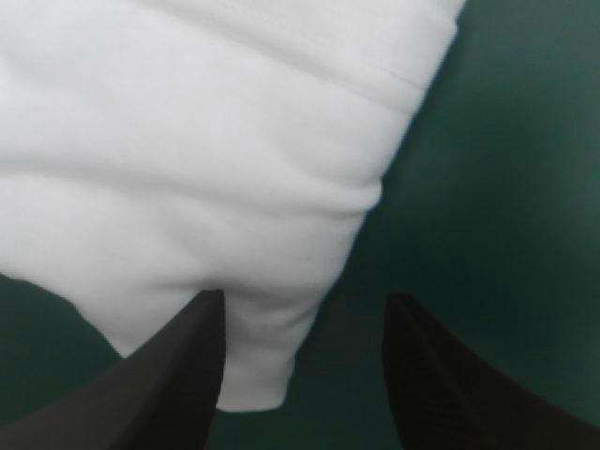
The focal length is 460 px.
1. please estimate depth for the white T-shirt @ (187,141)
11.2 centimeters
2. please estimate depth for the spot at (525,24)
11.0 centimeters
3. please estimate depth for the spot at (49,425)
6.3 centimeters
